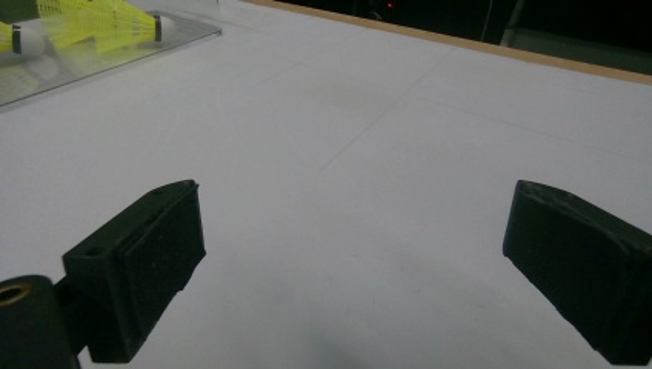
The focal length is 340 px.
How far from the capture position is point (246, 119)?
0.859ft

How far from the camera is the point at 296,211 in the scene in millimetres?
189

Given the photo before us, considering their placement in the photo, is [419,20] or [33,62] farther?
[419,20]

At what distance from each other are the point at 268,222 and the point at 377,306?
7.3 cm

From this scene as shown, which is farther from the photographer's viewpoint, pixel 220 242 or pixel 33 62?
pixel 33 62

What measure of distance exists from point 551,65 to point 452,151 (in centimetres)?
25.6

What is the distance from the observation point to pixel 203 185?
20.4cm

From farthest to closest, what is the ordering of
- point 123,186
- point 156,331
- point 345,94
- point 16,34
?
point 16,34
point 345,94
point 123,186
point 156,331

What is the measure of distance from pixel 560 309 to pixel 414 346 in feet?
0.23

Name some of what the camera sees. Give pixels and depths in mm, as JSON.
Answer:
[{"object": "tray", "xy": [94, 65], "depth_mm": 333}]

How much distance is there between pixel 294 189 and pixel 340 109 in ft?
0.34

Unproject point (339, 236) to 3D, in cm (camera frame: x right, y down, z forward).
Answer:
(0.7, 2.7, 17.6)

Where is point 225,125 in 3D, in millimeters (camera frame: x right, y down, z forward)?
(-76, -45, 255)

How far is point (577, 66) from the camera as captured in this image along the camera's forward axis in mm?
391

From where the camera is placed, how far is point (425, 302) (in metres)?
0.15

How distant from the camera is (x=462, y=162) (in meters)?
0.23

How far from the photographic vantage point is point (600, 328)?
0.07 m

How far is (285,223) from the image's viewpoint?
7.17 inches
